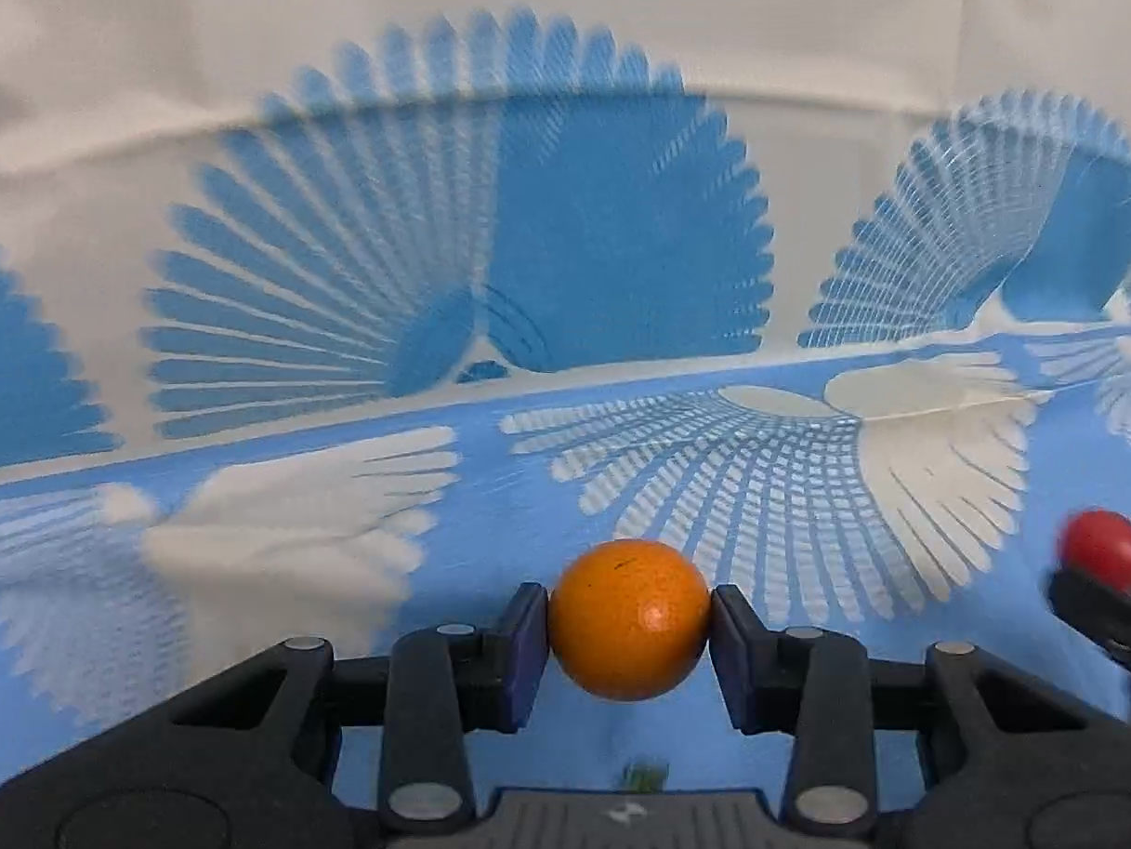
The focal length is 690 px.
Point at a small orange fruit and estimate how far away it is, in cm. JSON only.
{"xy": [631, 619], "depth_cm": 13.3}
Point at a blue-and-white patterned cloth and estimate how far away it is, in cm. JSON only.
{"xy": [466, 297], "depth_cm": 26.1}
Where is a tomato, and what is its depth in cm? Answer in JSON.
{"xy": [1105, 545], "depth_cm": 18.7}
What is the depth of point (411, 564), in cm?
23.4
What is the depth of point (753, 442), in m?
0.29
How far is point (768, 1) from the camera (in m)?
0.23
